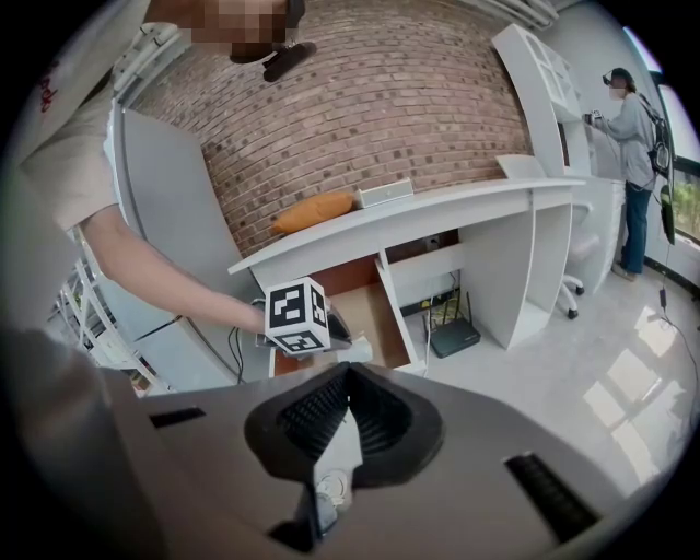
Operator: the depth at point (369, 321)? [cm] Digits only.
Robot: 43.4
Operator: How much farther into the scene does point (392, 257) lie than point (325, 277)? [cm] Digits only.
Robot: 45.7
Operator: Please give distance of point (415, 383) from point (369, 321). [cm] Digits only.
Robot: 36.1
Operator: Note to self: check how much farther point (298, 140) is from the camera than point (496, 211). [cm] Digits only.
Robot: 30.7
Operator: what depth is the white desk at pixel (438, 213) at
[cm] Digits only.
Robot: 34.6
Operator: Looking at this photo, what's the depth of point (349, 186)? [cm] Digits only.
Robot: 77.5
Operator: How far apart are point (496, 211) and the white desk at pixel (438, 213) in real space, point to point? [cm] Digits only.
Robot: 19.2
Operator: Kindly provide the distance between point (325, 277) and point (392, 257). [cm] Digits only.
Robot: 56.2
